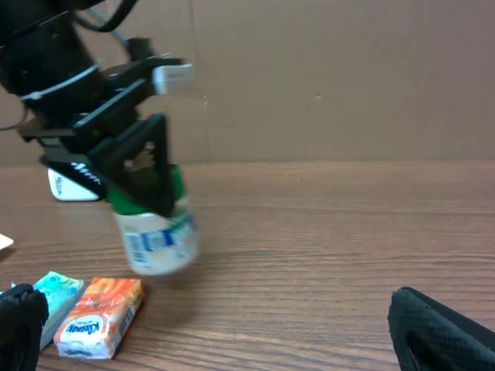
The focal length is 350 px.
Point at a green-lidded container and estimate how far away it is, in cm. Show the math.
Pixel: (158, 237)
Edge pixels: (123, 236), (190, 213)
Span in the image = √((190 − 123)² + (236 − 213)²) = 71 px
Actual span ≈ 5.8 cm
Distance = focal length × actual span / span in the image = 350 × 5.8 / 71 = 28.6 cm
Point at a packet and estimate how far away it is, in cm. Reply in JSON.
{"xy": [91, 331], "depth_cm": 28.9}
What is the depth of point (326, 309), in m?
0.320
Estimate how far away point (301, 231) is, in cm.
43.2
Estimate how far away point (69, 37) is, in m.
0.220
